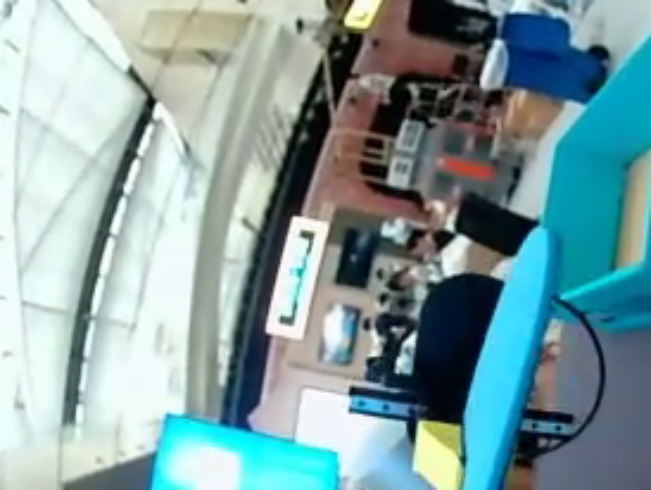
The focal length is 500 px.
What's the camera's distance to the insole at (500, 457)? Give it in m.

0.147 meters

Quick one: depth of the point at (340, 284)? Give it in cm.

703.2 centimeters

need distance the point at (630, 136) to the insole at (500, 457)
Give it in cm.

67.9 centimeters

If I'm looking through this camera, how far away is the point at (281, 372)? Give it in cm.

687.1 centimeters

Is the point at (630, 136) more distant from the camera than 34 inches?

no

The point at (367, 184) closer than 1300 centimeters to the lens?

yes

